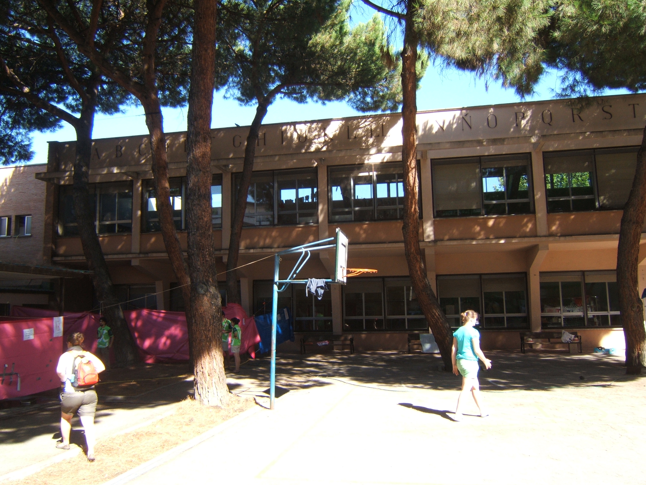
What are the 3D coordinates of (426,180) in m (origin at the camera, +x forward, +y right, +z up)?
(16.53, 3.43, 2.07)

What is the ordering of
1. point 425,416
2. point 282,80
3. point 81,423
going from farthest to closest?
point 282,80
point 425,416
point 81,423

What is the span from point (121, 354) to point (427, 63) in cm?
1391

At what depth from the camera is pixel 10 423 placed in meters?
7.86

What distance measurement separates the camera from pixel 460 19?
37.9ft

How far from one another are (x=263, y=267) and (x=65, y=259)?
23.7 feet

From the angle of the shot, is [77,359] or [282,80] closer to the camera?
[77,359]

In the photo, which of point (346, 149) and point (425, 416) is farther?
point (346, 149)

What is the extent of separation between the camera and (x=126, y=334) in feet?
45.5

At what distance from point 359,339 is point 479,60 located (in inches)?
382

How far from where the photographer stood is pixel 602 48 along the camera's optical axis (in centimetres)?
1177

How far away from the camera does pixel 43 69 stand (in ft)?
53.1

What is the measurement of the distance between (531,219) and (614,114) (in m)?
4.08

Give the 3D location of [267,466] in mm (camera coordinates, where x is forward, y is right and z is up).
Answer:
(5672, -634, -2542)

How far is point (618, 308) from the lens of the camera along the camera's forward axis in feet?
55.2

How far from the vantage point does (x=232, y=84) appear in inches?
704

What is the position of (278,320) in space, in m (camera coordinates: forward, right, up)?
(16.86, -1.50, -2.65)

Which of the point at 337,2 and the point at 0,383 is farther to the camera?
the point at 337,2

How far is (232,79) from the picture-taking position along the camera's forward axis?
17.7m

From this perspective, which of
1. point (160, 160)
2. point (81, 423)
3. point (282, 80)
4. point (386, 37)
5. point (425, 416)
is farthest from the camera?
point (282, 80)

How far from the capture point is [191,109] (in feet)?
30.9

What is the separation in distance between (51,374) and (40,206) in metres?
12.7

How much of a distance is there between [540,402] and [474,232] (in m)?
8.21
